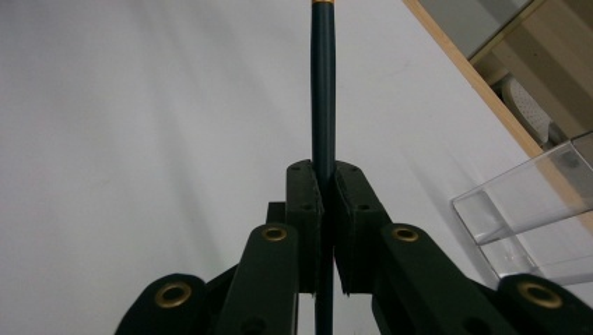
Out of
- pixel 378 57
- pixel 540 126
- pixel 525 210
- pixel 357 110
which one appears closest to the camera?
pixel 525 210

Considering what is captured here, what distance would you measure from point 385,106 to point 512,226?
151mm

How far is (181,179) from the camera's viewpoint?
0.189 m

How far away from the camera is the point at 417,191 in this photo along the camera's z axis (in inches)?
10.36

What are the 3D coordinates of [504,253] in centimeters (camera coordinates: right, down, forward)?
(16.7, 6.8, 24.0)

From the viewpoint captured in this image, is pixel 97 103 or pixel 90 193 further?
pixel 97 103

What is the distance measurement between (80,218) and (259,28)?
0.223 meters

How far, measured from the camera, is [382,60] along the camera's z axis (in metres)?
0.348

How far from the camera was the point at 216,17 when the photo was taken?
0.904 ft

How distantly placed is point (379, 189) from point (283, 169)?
3.30 inches

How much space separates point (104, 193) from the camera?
16.8 centimetres

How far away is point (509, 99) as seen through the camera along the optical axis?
1617mm

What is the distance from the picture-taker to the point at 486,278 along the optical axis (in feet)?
0.803

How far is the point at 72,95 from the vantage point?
0.188 meters

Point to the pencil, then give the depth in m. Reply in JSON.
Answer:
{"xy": [322, 98], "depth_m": 0.083}

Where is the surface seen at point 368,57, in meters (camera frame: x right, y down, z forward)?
(0.082, -0.123, 0.338)

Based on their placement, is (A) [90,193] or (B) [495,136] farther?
(B) [495,136]

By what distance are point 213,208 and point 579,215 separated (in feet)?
0.769

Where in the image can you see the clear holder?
(525, 210)
